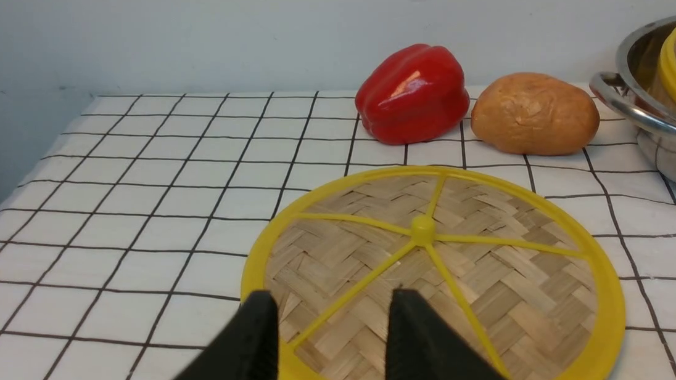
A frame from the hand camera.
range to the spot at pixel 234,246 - 0.386 meters
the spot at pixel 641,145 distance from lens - 0.432 meters
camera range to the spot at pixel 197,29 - 0.543 meters
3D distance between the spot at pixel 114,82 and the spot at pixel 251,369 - 0.561 meters
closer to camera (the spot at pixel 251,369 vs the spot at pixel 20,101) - the spot at pixel 251,369
